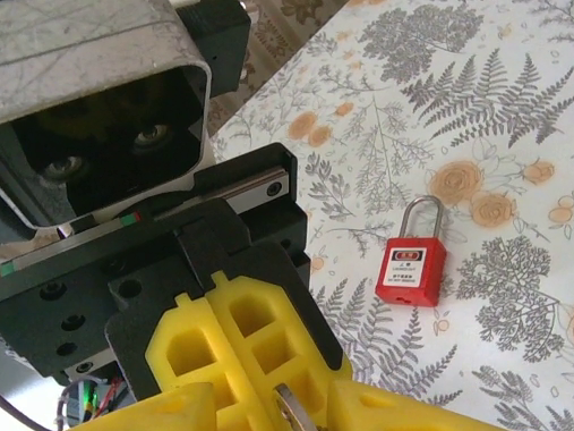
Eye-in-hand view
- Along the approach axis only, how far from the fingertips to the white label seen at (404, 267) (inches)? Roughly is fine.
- 8 inches.
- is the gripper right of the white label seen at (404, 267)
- no
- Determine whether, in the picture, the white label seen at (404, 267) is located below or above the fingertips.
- Above.
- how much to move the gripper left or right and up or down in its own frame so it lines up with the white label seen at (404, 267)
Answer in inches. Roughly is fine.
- 4 inches right, 3 inches down.
